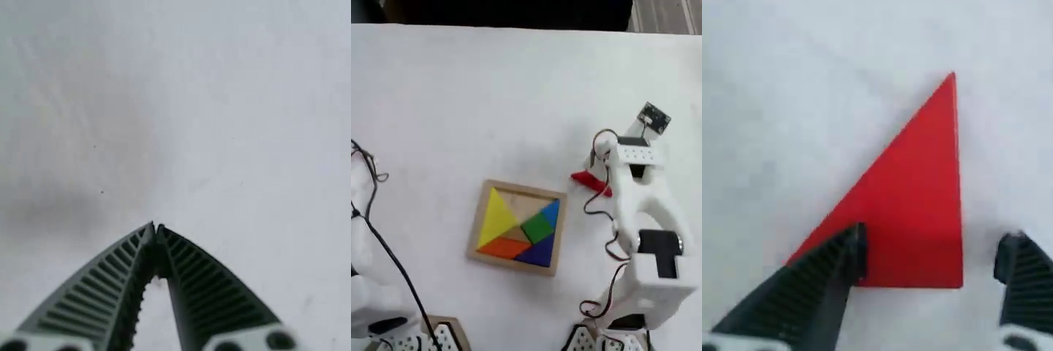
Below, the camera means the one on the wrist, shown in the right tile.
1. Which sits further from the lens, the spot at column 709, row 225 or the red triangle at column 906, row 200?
the spot at column 709, row 225
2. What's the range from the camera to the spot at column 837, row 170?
13.8 cm
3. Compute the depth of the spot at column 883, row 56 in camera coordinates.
12.5 cm
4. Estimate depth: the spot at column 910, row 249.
12.7 cm
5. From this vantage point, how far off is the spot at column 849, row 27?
12.5 cm
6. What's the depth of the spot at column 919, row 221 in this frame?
12.6 cm
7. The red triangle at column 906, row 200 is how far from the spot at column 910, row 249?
1.7 cm
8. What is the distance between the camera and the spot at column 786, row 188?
14.3 cm
